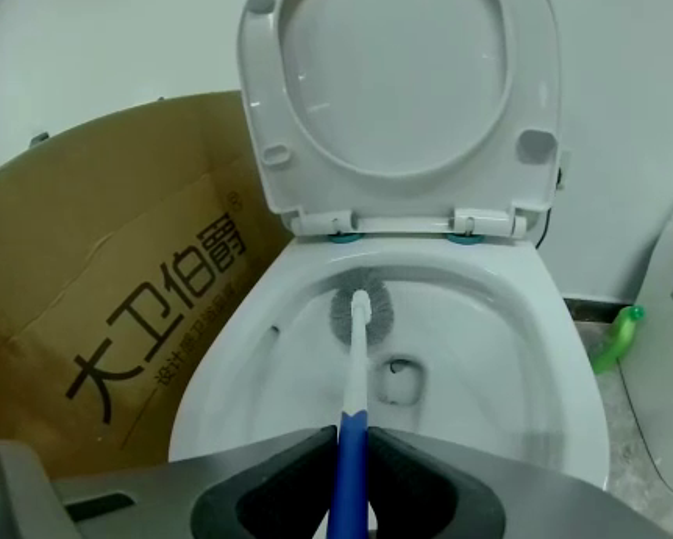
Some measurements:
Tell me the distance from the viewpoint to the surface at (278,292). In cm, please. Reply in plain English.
I'd estimate 27.8 centimetres.
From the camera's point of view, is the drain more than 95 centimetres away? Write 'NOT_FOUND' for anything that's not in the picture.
No
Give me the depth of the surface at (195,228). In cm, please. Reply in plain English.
Depth: 32.2 centimetres.
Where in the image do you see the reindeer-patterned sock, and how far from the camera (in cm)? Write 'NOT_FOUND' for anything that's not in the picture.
NOT_FOUND
